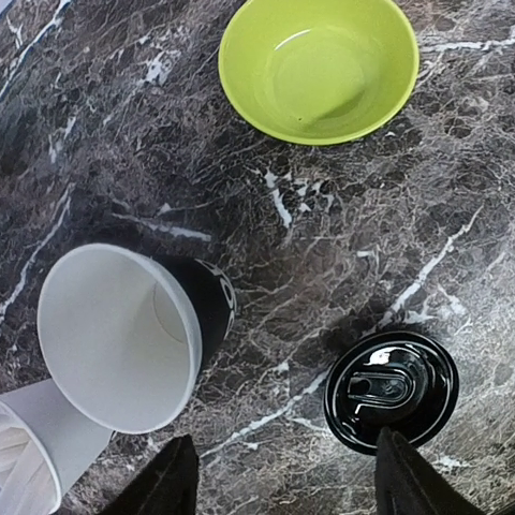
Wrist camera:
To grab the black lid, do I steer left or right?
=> right
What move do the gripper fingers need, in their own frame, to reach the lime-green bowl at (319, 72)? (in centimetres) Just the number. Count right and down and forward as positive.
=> 2.4, -11.0, 18.8
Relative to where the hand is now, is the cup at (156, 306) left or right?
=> left
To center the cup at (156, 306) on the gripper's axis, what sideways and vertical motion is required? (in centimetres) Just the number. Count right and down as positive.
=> -9.3, 5.0
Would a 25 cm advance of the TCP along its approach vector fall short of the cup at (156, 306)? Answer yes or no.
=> no
